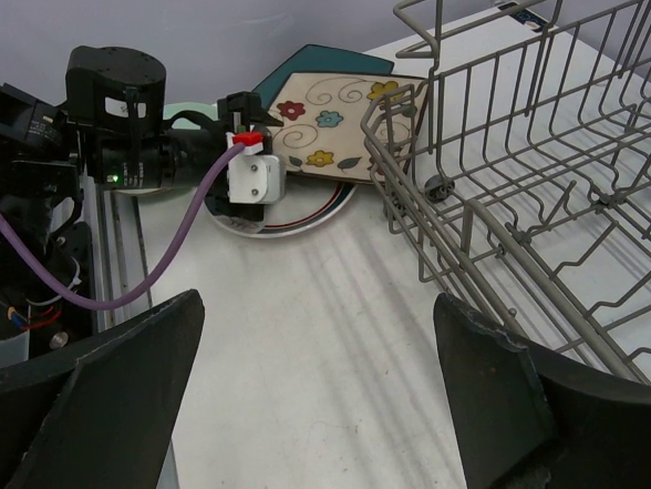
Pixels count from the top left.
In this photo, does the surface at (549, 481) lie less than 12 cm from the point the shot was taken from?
yes
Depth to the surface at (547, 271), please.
It's 41.0 cm away.
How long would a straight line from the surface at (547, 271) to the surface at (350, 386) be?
I'd say 21.8 cm.
